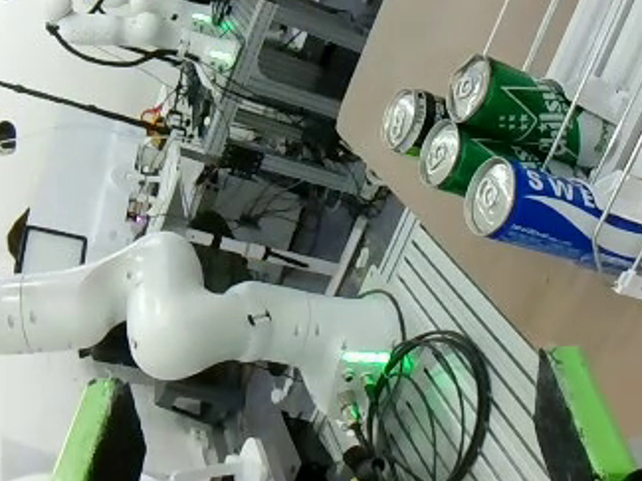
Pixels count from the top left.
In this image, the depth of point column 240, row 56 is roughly 2.57 m.
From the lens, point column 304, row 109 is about 2.89 m away.
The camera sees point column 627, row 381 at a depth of 0.48 m.
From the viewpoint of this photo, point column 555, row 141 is 0.50 m away.
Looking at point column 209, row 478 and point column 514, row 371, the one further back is point column 209, row 478.
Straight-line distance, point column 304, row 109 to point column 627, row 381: 2.51 m.
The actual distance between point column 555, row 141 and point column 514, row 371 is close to 0.40 m.
